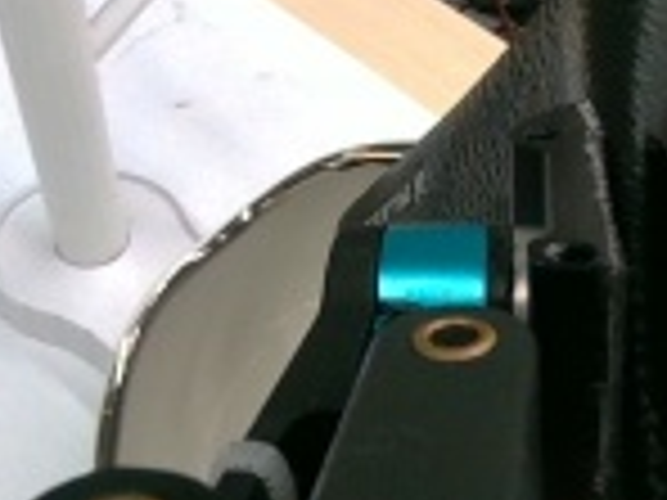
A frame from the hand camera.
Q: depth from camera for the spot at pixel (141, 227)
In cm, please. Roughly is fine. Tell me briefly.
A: Approximately 31 cm.
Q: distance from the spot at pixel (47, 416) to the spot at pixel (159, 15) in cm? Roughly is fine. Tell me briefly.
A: ~18 cm
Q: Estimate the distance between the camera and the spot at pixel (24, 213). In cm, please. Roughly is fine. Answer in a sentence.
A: It's roughly 32 cm from the lens.
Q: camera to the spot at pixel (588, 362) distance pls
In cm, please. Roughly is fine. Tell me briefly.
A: 9 cm from the camera.
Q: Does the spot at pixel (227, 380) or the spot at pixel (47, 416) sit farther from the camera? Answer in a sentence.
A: The spot at pixel (47, 416) is the farther one.
